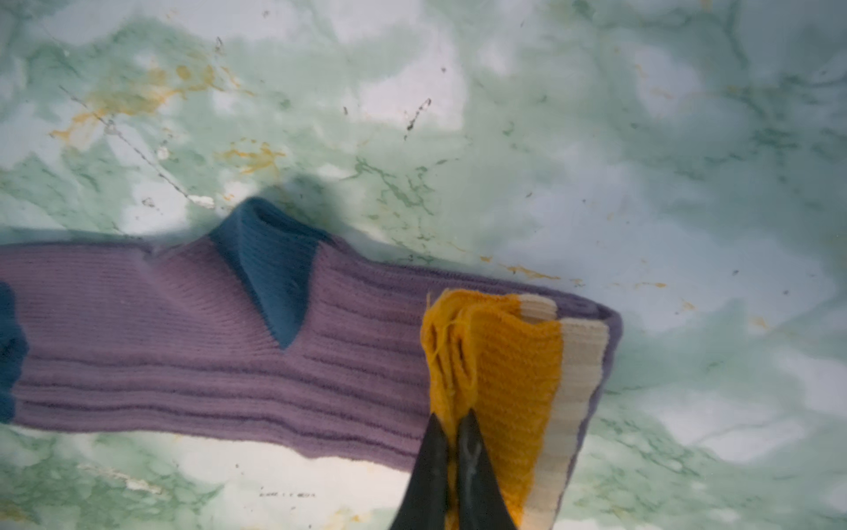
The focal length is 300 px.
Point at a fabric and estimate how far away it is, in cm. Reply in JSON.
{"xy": [248, 334], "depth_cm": 11.1}
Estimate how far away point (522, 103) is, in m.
0.099
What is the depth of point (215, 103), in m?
0.108
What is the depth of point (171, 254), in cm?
10.2
